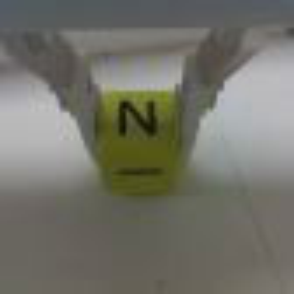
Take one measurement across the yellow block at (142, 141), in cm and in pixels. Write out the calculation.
True span ≈ 3.6 cm
Edges: (99, 141), (176, 141)
Span in the image = 176 - 99 = 77 px
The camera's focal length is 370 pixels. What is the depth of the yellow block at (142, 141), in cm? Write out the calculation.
Distance = focal length · true span / span in the image = 370 · 3.6 / 77 = 17.3 cm
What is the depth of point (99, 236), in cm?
17.1
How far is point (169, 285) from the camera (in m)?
0.158
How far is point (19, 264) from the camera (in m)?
0.164
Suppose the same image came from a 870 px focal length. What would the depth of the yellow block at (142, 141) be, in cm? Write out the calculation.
Distance = focal length · true span / span in the image = 870 · 3.6 / 77 = 40.7 cm
